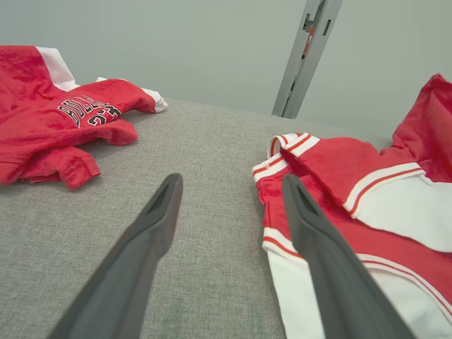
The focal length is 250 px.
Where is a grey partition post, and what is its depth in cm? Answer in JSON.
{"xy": [318, 15], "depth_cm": 57.2}
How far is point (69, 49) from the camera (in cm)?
59.0
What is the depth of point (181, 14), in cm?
55.5
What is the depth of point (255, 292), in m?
0.169
